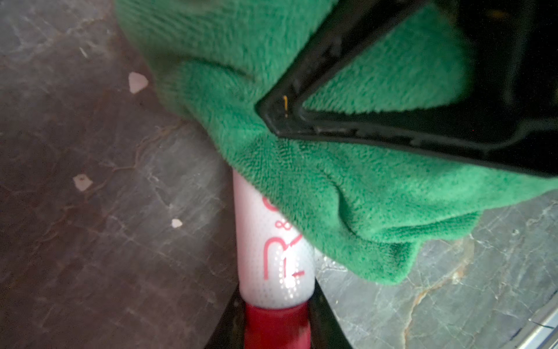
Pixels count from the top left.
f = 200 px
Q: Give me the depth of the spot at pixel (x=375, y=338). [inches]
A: 4.3 inches
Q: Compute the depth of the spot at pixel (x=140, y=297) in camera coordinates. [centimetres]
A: 9.1 centimetres
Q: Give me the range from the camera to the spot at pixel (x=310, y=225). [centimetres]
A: 7.4 centimetres
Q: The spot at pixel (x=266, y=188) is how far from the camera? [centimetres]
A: 7.2 centimetres
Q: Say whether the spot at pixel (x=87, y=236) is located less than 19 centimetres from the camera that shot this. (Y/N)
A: Y
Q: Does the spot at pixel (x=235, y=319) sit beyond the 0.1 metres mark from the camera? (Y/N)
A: N
